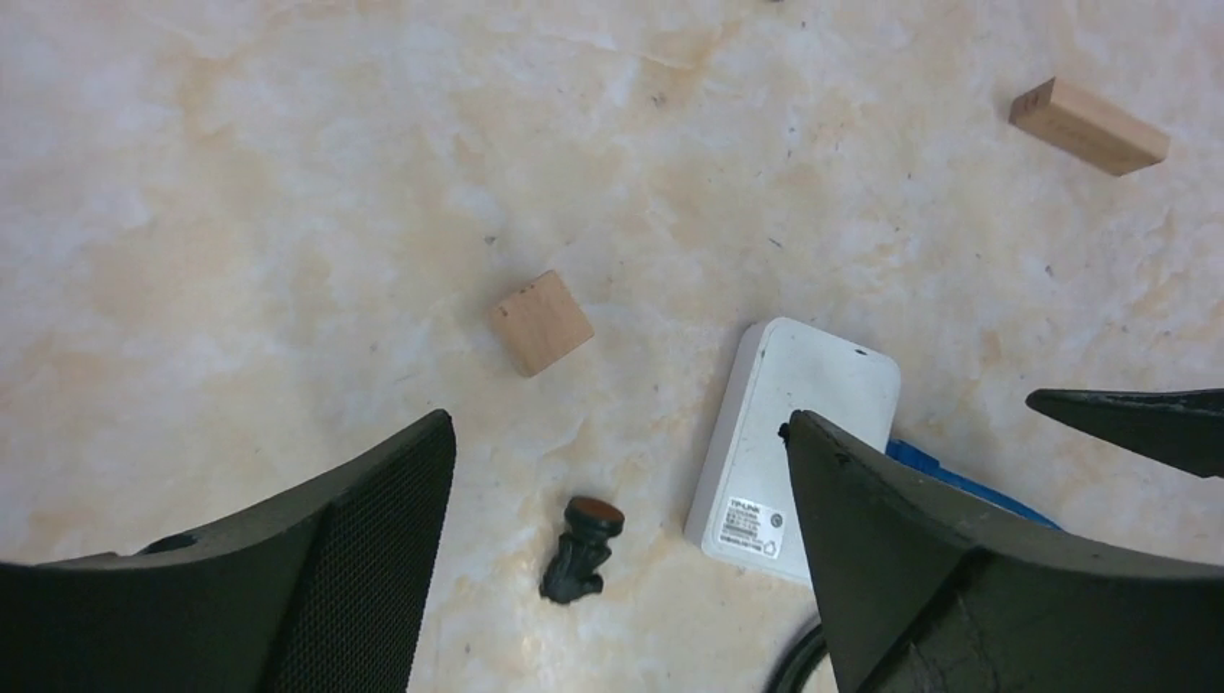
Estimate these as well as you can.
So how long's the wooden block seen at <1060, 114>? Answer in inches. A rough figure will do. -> 3
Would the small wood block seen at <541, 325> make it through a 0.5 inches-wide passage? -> no
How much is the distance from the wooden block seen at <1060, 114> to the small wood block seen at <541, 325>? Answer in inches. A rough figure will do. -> 11
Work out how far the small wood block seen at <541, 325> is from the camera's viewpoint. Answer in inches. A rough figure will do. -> 9
